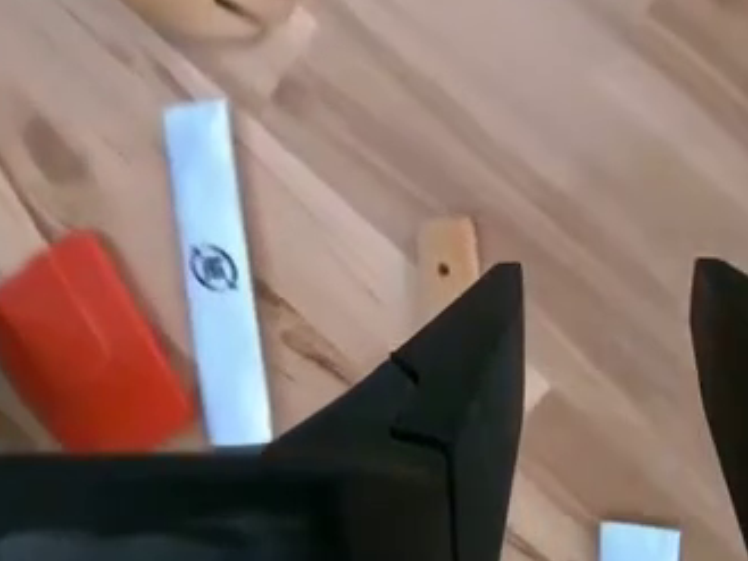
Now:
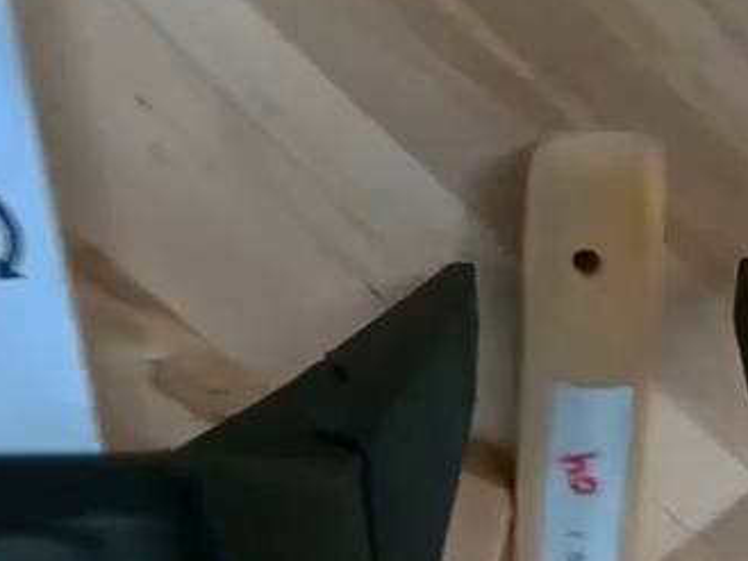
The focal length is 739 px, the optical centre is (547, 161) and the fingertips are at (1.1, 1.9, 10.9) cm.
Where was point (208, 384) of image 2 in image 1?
[305, 340]
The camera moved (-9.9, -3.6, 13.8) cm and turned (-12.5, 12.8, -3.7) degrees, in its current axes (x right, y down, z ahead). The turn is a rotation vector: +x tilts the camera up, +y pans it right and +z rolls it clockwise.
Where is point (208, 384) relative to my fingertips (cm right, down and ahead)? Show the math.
In image 1: (305, 340)
Lens distortion: small
Without the rotation = (305, 340) rotated by (12.5, -12.8, 3.7) degrees = (107, 162)
Shift in y = 162 − 384 = -222 px
Pixels from centre = 162 − 161 = 1 px
Depth = (focal length × move down − pixels from centre × move ahead) / shift = (739 × (-3.6) − 1 × 13.8) / (-222) = (-2660.4 − 13.8) / (-222) = -2674.2 / (-222) = 12.0 cm
Right of the camera = (x − centre x) × depth / focal length = (208 − 547) × 12.0 / 739 = -5.5 cm
Down from the camera = (y − centre y) × depth / focal length = (384 − 161) × 12.0 / 739 = 3.6 cm
From the fingertips = (right, down, depth) − fingertips = (-5.5, 3.6, 12.0) − (1.1, 1.9, 10.9) = (-6.6, 1.7, 1.1) cm
Between the fingers? no
